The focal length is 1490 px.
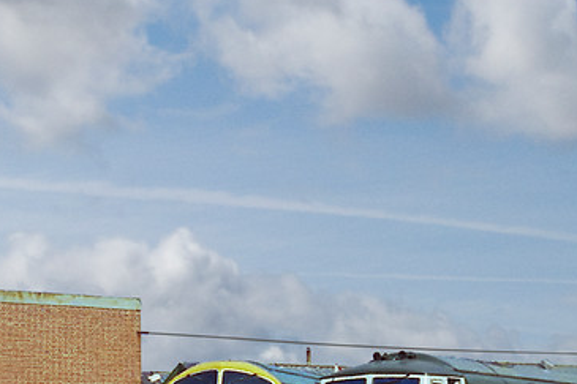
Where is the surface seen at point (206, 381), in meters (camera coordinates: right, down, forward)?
(-1.44, 3.34, 26.07)

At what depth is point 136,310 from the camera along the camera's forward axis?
40721 millimetres

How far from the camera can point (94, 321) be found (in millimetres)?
39900

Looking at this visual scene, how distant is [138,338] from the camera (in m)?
40.7

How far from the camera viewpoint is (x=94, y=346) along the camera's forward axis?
39728mm

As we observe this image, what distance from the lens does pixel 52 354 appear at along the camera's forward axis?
128 ft

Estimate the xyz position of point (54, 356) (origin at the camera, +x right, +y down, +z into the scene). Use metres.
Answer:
(-6.18, 4.35, 38.89)

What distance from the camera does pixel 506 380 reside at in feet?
89.1

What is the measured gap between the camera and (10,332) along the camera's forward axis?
38.4 m

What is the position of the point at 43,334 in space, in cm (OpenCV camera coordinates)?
(-646, 376, 3885)

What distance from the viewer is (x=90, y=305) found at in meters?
39.8

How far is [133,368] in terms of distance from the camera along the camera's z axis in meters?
40.4
